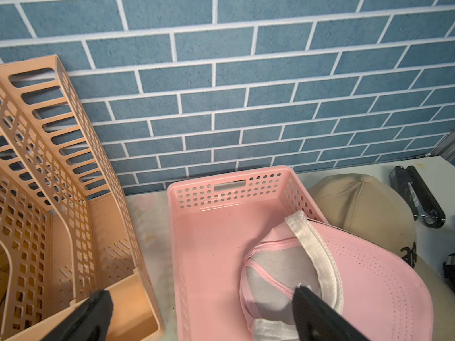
Figure out the distance from the fingertips to the tan cap at pixel (x=362, y=206).
=> 314 mm away.
How far are you from the pink baseball cap at pixel (x=308, y=253)? Measure from the fingertips.
=> 246 mm from the fingertips.
How should I move, left or right, to get my gripper in line with the pink basket at pixel (x=227, y=209)?
=> Going by the photo, right.
